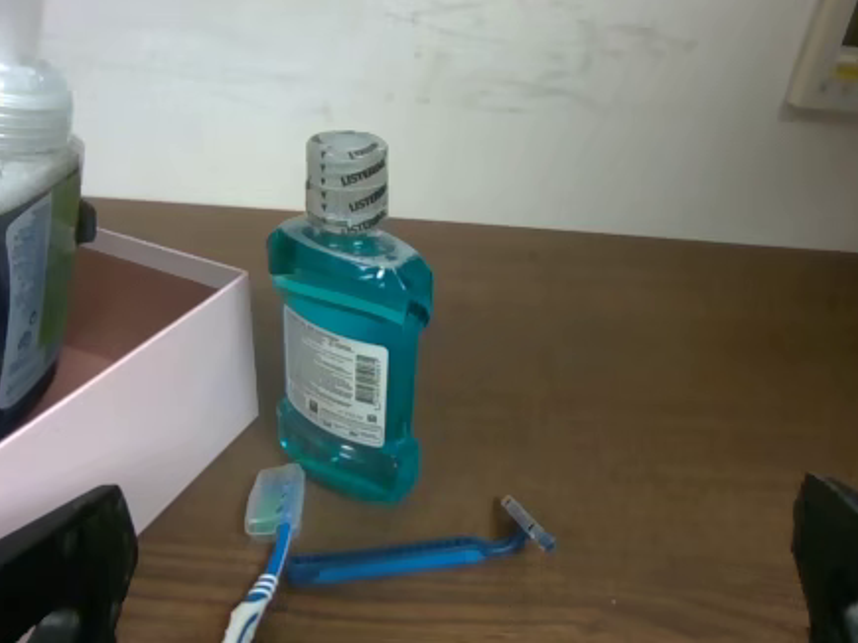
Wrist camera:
> L/R offset to the blue razor located at (312, 571) from the tips (cm)? Tell me briefly.
Close to 5.5 centimetres left.
> Quick one: fingertip distance to the mouthwash located at (352, 277) (cm)? Tell me briefly.
16.7 centimetres, roughly.
> How far from the tips of my gripper is the toothbrush located at (277, 498) (cm)? Tell me briefly.
It measures 22.9 centimetres.
> After a 5 centimetres push forward along its pointing axis, is the end effector still shy of the blue razor located at (312, 571)? Reply YES or NO.
YES
